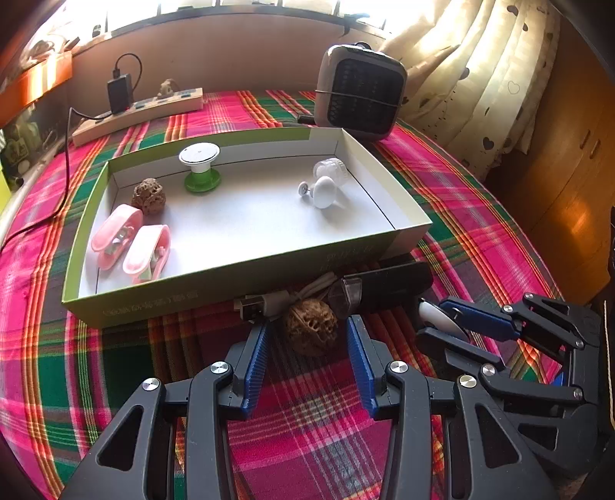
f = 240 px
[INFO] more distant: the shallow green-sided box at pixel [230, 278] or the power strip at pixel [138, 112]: power strip
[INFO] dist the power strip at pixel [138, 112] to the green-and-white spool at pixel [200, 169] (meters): 0.262
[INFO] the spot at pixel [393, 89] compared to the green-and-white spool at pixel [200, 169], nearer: green-and-white spool at pixel [200, 169]
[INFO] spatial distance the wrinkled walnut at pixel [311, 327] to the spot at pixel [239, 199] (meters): 0.123
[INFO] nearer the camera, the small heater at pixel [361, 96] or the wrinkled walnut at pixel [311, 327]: wrinkled walnut
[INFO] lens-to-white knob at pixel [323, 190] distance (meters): 0.176
